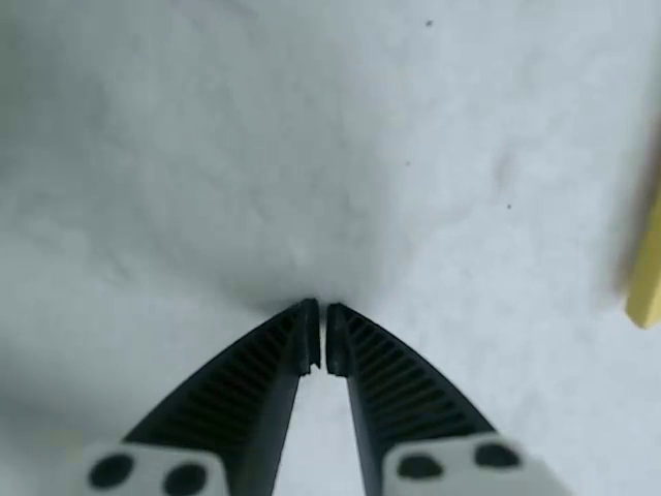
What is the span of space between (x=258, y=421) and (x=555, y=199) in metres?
0.085

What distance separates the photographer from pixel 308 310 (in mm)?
122

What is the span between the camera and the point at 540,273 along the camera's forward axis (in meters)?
0.122

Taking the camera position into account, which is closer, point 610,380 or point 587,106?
point 587,106

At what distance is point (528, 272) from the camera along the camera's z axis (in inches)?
4.82

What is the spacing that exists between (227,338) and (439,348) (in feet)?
0.199

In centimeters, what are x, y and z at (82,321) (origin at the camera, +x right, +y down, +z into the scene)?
(-6.9, 2.3, 13.4)

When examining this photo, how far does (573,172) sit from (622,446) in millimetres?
98

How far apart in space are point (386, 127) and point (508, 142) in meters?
0.028

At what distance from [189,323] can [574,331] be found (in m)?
0.107

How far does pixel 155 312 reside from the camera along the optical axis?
13.2 cm

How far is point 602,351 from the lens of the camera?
5.23 inches

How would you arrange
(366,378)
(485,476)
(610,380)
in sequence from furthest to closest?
(610,380) > (366,378) > (485,476)

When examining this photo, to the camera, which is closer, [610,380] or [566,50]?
[566,50]

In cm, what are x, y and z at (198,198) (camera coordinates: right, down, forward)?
(-3.1, -1.1, 11.7)

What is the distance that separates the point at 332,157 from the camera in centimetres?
11.1

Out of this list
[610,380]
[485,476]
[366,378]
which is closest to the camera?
[485,476]

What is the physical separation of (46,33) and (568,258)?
133mm

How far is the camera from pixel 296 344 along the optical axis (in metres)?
0.113

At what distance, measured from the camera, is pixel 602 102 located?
10.4 centimetres

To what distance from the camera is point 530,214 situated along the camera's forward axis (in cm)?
11.6

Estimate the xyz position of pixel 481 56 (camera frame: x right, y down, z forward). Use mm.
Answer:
(34, -40, 101)
